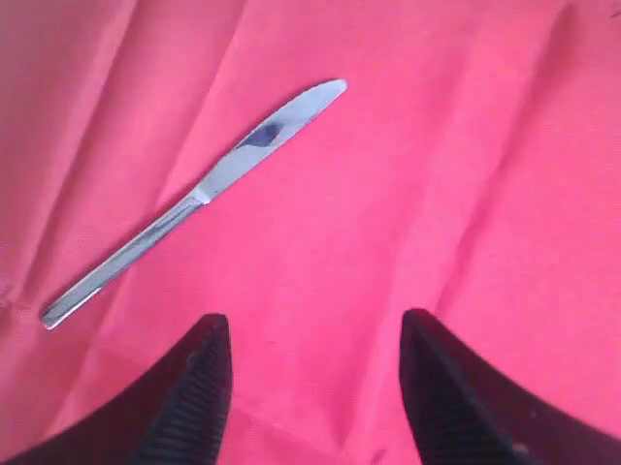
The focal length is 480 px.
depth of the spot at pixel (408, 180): 10.2 inches
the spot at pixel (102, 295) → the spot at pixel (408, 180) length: 7.1 inches
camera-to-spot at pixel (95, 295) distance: 10.4 inches
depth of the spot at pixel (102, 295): 10.4 inches
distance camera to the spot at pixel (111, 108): 10.6 inches
